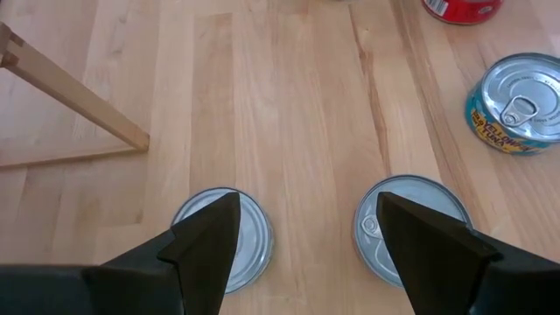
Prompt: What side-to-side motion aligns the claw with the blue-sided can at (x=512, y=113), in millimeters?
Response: Right by 181 millimeters.

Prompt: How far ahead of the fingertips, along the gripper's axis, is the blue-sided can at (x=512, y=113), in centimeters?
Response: Approximately 13.7 centimeters.

